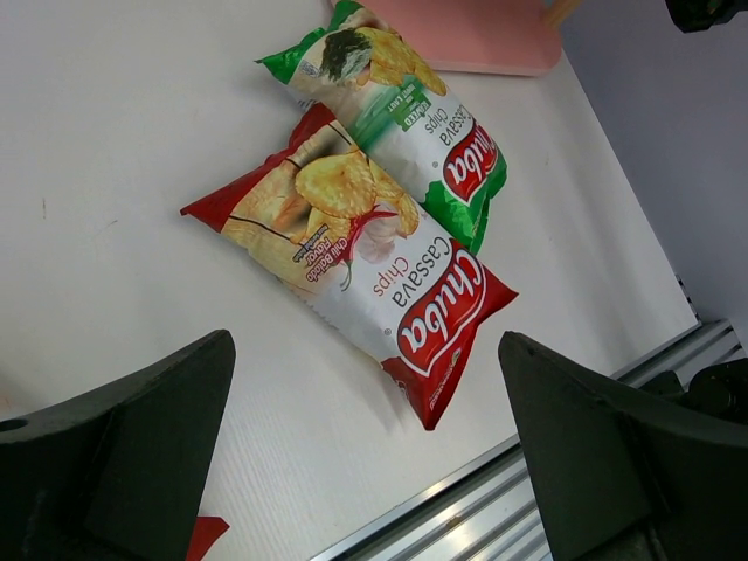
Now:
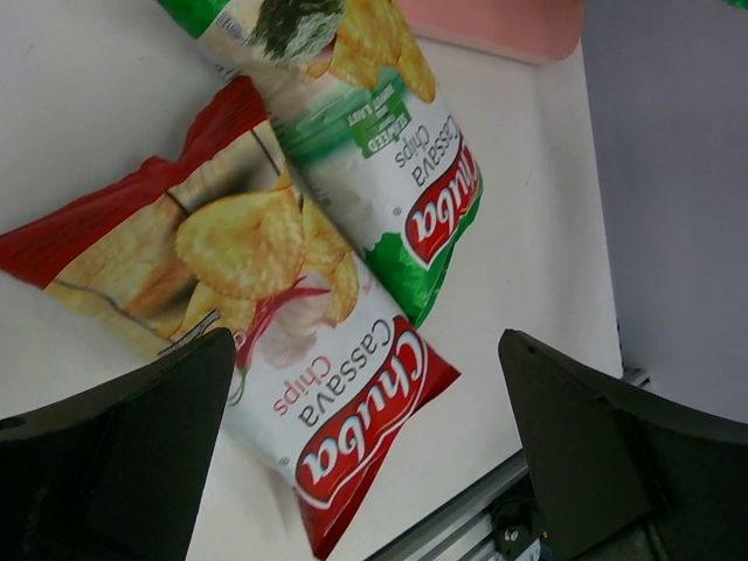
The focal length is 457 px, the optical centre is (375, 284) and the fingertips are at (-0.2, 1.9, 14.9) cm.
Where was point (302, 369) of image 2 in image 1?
[388, 265]
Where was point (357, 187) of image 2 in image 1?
[403, 153]
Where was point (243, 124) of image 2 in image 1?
[323, 121]
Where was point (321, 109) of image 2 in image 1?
[370, 106]
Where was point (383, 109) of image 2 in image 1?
[410, 97]
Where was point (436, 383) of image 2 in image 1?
[498, 297]
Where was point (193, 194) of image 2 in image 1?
[301, 157]
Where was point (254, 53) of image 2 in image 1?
[322, 80]
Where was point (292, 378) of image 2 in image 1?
[383, 270]
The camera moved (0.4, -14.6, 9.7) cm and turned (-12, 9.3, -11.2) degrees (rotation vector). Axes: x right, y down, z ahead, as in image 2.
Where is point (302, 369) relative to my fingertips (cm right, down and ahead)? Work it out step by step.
Match in image 1: (388, 265)
Lens distortion: small
With the camera's turn undone = (388, 265) rotated by (12, -9.3, 11.2) degrees = (326, 162)
Disparity in y = 162 - 369 = -207 px
Pixels from centre = 162 - 284 = -122 px
Depth = (focal length * move down - pixels from centre * move ahead) / disparity = (457 * (-14.6) - (-122) * 9.7) / (-207) = (-6672.2 - (-1183.4)) / (-207) = -5488.8 / (-207) = 26.5 cm
Right of the camera = (x - centre x) * depth / focal length = (302 - 375) * 26.5 / 457 = -4.2 cm
Down from the camera = (y - centre y) * depth / focal length = (369 - 284) * 26.5 / 457 = 4.9 cm
Offset = (right, down, depth) - fingertips = (-4.2, 4.9, 26.5) - (-0.2, 1.9, 14.9) = (-4.0, 3.0, 11.6) cm
Between the fingers? no
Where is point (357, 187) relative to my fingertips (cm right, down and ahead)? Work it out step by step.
Match in image 1: (403, 153)
Lens distortion: small
With the camera's turn undone = (403, 153) rotated by (12, -9.3, 11.2) degrees = (365, 43)
Disparity in y = 43 - 187 = -144 px
Pixels from centre = 43 - 284 = -241 px
Depth = (focal length * move down - pixels from centre * move ahead) / disparity = (457 * (-14.6) - (-241) * 9.7) / (-144) = (-6672.2 - (-2337.7)) / (-144) = -4334.5 / (-144) = 30.1 cm
Right of the camera = (x - centre x) * depth / focal length = (357 - 375) * 30.1 / 457 = -1.2 cm
Down from the camera = (y - centre y) * depth / focal length = (187 - 284) * 30.1 / 457 = -6.4 cm
Offset = (right, down, depth) - fingertips = (-1.2, -6.4, 30.1) - (-0.2, 1.9, 14.9) = (-1.0, -8.3, 15.2) cm
Between the fingers? no
